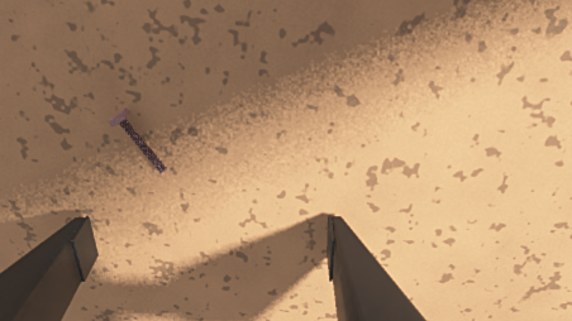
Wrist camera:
**Question:** Distance from the bolt located at (136, 138) to the point at (128, 46)? In metres, please. Just the number.
**Answer:** 0.028

**Question:** Quick one: depth of the bolt located at (136, 138)? In metres, please. Just the number.
**Answer:** 0.153

**Question:** Estimate the distance between the camera and the point at (556, 48). In metres, please. Just the number.
**Answer:** 0.137

